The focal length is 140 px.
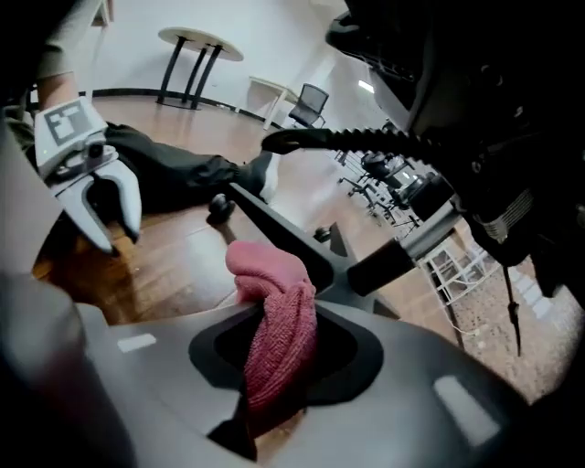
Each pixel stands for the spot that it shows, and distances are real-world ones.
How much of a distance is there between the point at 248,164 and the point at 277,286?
49.0 cm

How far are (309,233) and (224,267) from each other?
0.358 m

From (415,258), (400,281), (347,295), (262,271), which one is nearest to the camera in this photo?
(262,271)

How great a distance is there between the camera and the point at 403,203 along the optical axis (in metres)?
2.198

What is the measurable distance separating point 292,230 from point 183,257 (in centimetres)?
22.5

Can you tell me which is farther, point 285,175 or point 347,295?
point 285,175

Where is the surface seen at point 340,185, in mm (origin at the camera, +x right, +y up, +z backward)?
(711, 635, -1796)

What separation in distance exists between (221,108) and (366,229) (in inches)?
113.59

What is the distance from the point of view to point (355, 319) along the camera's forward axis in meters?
0.069

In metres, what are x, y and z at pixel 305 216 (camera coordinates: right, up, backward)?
(0.078, 0.069, -0.638)

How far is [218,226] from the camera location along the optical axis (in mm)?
333

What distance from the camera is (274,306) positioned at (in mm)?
89

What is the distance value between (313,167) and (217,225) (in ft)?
5.120

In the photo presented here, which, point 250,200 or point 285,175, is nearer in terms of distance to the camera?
point 250,200

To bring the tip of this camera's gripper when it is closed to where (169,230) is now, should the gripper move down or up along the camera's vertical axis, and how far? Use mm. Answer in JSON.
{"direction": "up", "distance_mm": 53}

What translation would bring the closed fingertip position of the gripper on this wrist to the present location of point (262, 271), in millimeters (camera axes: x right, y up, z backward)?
(-14, 21, -1)

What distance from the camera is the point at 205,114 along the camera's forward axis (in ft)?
3.597

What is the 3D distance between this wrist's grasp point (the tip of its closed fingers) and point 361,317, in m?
0.063

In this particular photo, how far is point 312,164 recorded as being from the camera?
1737mm

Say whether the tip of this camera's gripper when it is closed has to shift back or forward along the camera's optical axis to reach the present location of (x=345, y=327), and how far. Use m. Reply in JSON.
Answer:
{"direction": "back", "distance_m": 0.042}

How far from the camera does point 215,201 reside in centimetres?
31.9

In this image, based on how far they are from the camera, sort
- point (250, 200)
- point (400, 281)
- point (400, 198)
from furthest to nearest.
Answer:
1. point (400, 198)
2. point (400, 281)
3. point (250, 200)

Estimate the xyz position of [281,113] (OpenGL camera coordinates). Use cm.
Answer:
(-16.3, 274.8, -267.4)

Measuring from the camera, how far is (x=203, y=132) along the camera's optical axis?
0.740 metres

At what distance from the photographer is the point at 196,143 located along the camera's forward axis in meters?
0.598

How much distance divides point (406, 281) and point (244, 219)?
1.270m

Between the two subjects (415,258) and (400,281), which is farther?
(400,281)
